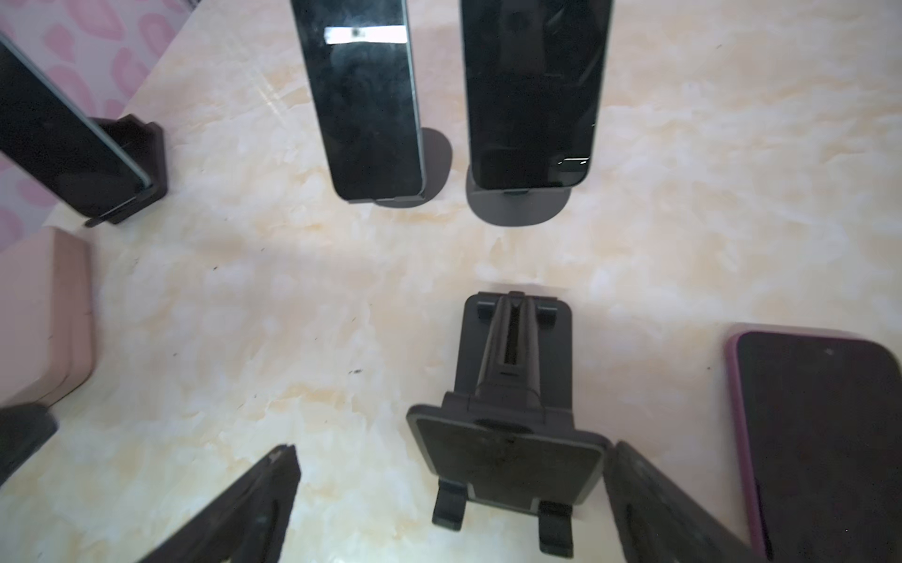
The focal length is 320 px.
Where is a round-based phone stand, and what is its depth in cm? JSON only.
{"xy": [502, 208], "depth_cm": 24.6}
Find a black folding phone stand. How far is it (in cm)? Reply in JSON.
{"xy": [509, 456], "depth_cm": 11.4}
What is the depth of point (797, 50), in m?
0.24
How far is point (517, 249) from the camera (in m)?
0.23
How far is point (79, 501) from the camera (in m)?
0.23
